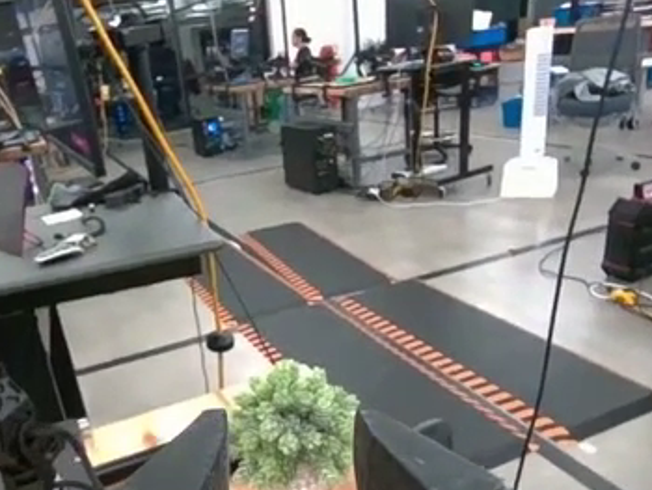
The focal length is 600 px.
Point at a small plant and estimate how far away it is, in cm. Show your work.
Location: (287, 431)
Edge pixels: (282, 360), (307, 478)
Span in pixels = sqrt((307 - 282)^2 + (478 - 360)^2) = 121 px
Real span ≈ 12.4 cm
Distance = focal length * real span / span in pixels = 600 * 12.4 / 121 = 61.5 cm
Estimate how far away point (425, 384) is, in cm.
229.0
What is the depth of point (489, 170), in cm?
465.0
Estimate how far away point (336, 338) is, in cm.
272.0
